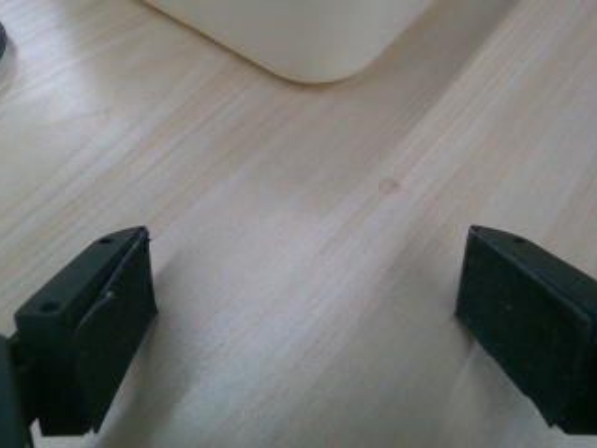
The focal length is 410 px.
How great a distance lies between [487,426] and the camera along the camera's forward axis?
0.311ft

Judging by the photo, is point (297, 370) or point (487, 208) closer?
point (297, 370)

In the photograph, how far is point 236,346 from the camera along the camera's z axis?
98 millimetres

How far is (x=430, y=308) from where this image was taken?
10.7cm

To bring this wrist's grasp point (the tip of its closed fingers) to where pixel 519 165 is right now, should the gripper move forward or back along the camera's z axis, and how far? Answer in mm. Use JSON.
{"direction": "forward", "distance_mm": 18}

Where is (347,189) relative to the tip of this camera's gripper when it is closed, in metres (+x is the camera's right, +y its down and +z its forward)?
(0.014, -0.018, 0.009)

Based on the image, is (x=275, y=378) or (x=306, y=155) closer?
(x=275, y=378)

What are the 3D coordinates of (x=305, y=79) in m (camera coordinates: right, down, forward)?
(0.002, -0.049, 0.137)

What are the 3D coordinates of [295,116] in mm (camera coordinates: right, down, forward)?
(-1, -36, 136)

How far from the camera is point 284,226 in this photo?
11.6 centimetres

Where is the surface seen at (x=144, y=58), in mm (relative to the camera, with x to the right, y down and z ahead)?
(-57, -61, 145)

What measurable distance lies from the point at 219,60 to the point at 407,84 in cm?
6.8

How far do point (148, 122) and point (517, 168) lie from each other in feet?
0.39

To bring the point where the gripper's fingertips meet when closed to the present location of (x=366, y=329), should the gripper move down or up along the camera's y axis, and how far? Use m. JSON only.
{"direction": "down", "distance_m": 0.019}

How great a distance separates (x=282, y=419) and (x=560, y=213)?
9.9 cm

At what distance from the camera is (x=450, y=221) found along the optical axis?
0.12 metres

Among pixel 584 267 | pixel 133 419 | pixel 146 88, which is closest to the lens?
pixel 133 419

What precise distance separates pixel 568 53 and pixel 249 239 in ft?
0.47

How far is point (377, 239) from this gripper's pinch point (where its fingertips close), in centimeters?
2.2

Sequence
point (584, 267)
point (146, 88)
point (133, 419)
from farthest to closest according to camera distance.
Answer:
point (146, 88) > point (584, 267) > point (133, 419)

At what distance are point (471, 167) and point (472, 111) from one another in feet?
0.08

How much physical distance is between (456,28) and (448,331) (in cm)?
12.2

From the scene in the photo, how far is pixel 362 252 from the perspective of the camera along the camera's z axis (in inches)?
4.46

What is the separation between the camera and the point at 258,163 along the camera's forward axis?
0.12m

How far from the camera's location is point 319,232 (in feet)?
0.38

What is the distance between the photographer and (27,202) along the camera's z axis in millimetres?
113

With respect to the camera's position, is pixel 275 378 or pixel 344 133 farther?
pixel 344 133
